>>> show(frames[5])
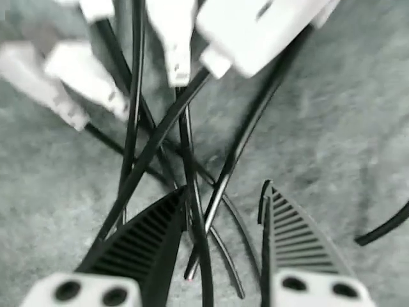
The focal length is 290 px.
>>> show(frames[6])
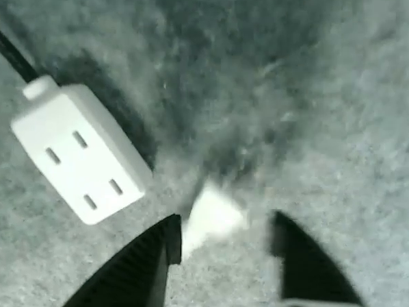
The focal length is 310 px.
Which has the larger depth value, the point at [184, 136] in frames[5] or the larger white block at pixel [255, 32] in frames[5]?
the point at [184, 136] in frames[5]
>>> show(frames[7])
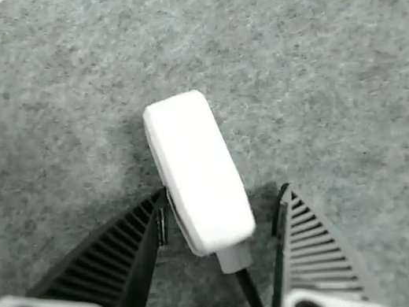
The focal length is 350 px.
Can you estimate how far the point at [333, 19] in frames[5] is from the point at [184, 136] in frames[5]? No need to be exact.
roughly 77 millimetres
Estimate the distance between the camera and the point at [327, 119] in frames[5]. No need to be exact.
roughly 132 millimetres
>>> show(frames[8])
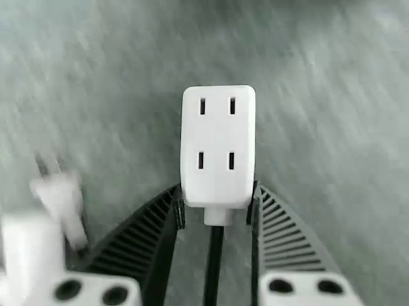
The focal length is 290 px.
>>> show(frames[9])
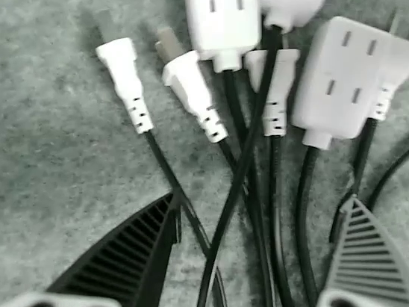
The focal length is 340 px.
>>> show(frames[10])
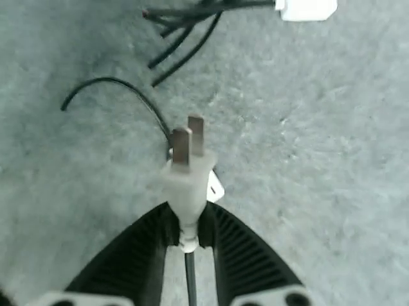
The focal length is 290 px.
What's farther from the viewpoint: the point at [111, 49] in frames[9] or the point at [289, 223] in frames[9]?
the point at [289, 223] in frames[9]
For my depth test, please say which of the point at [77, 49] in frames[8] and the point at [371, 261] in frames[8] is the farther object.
the point at [77, 49] in frames[8]
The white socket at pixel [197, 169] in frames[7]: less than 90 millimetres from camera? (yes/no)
no
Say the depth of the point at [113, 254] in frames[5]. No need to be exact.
roughly 87 millimetres
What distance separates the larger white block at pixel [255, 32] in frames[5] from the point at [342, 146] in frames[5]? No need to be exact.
roughly 70 millimetres
